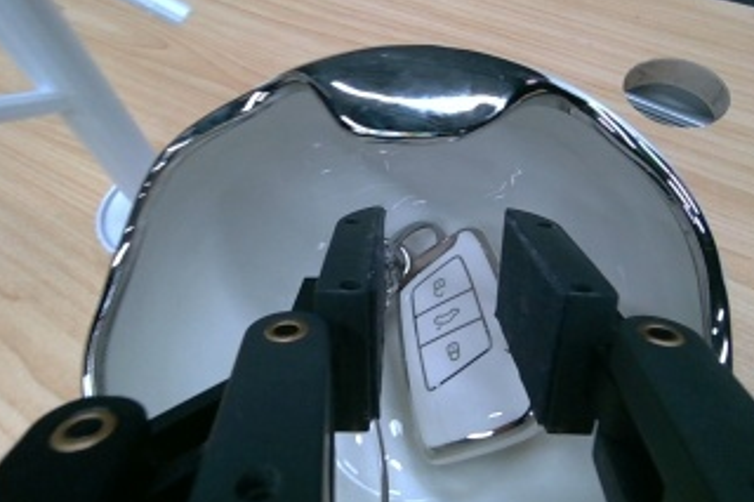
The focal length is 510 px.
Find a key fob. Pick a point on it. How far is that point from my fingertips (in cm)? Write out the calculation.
Where the fingertips would meet: pixel (442, 265), depth ≈ 11.2 cm
Key fob: pixel (470, 404), depth ≈ 13.8 cm
Forward = object depth - fingertip depth = 13.8 - 11.2 = 2.6 cm
Right of the fingertips ≈ 1.0 cm
Down from the fingertips ≈ 3.9 cm
Total distance = √(forward² + right² + down²) = √(2.6² + 1.0² + 3.9²) = 4.8 cm
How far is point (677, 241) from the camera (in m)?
0.102
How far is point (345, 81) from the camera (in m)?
0.102
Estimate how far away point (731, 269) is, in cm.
20.0
